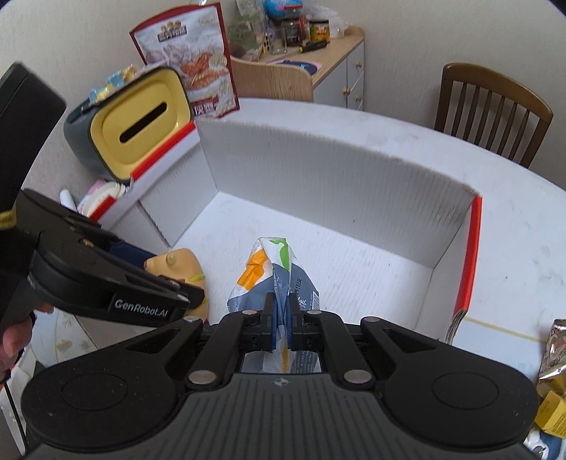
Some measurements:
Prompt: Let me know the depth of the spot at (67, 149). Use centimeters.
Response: 35.2 centimeters

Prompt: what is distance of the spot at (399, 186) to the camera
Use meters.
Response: 0.183 meters

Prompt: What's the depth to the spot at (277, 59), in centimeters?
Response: 55.8 centimeters

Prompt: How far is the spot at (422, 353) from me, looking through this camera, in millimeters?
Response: 61 millimeters

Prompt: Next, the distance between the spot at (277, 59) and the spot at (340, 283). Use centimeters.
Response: 58.7 centimeters

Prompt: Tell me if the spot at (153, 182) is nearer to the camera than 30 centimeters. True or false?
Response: true

